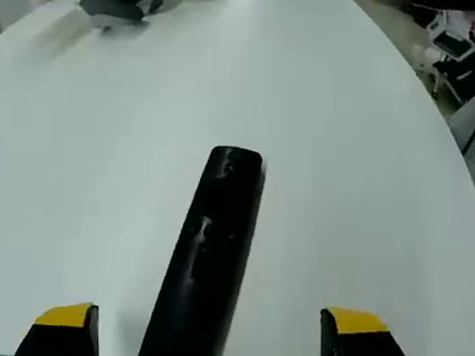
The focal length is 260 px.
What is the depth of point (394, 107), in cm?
23.6
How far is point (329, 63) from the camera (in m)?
0.283
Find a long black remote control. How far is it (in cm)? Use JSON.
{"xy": [184, 330], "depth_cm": 11.9}
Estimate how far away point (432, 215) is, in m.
0.162
